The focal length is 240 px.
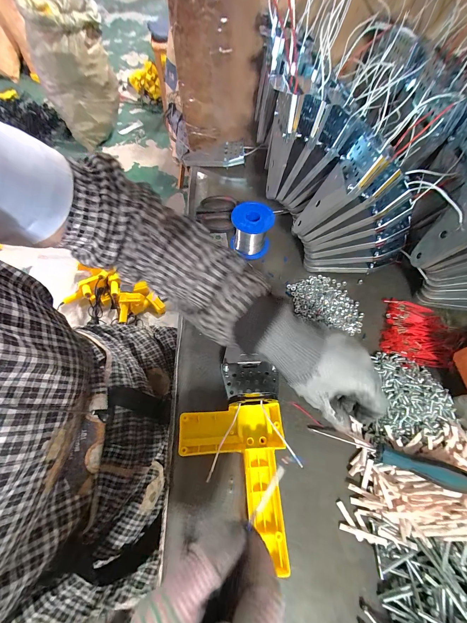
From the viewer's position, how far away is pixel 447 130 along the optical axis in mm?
284

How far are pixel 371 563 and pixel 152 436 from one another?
11.97 inches

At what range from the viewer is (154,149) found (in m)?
2.17

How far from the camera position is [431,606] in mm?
219

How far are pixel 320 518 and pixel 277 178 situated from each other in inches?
16.76

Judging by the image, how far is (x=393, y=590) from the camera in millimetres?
235

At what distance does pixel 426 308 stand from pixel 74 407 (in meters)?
0.48

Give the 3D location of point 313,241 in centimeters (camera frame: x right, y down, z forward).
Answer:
(11.7, -10.2, 35.4)

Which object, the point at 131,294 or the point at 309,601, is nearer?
the point at 309,601

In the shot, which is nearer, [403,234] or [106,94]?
[403,234]

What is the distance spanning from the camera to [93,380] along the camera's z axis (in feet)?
0.98

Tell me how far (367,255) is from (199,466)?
36.2 cm

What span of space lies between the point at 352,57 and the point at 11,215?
0.49 metres

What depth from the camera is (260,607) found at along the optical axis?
0.436 ft

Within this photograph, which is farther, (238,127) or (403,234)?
(238,127)

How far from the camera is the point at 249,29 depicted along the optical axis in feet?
1.36

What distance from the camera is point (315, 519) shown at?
0.26 meters

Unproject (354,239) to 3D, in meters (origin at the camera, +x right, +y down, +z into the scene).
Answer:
(0.168, -0.100, 0.338)

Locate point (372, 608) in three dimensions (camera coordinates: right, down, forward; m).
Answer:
(0.133, 0.283, 0.233)

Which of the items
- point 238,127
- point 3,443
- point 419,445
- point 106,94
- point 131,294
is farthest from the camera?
point 106,94

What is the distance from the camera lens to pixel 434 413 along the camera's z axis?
0.958ft

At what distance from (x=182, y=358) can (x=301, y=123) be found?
0.36m

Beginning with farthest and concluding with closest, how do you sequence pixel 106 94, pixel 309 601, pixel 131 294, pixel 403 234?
pixel 106 94 > pixel 131 294 > pixel 403 234 > pixel 309 601
